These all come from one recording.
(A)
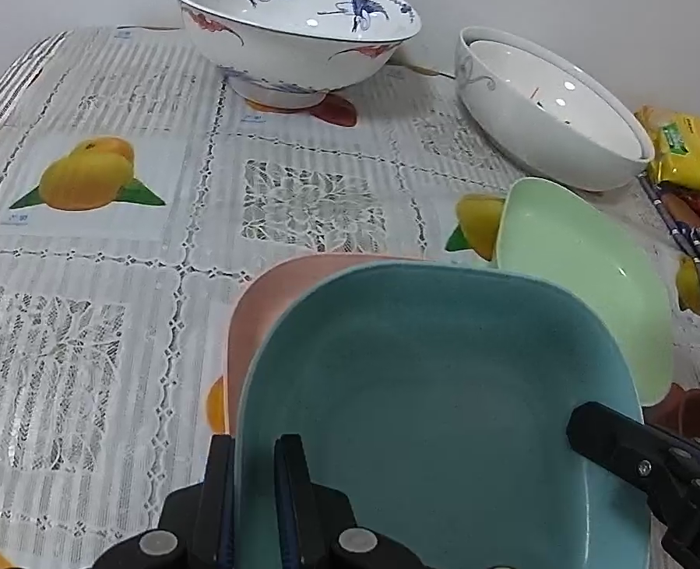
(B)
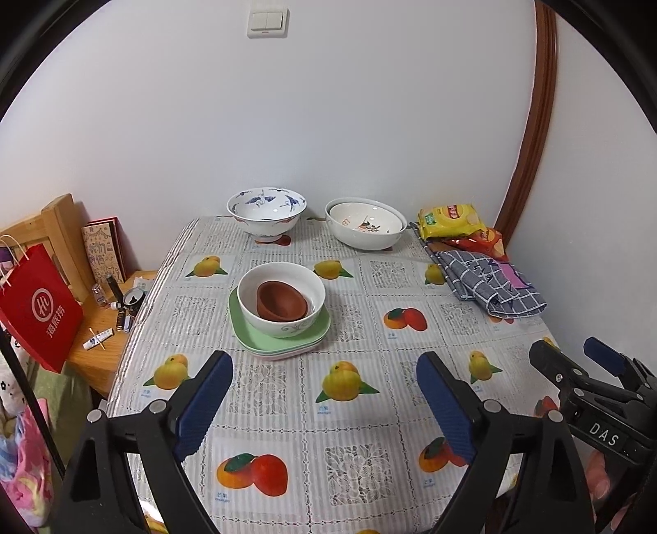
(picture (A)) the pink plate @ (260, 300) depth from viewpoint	19.0 cm.
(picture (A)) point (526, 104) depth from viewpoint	30.2 cm.
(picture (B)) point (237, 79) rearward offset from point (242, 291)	7.6 cm.
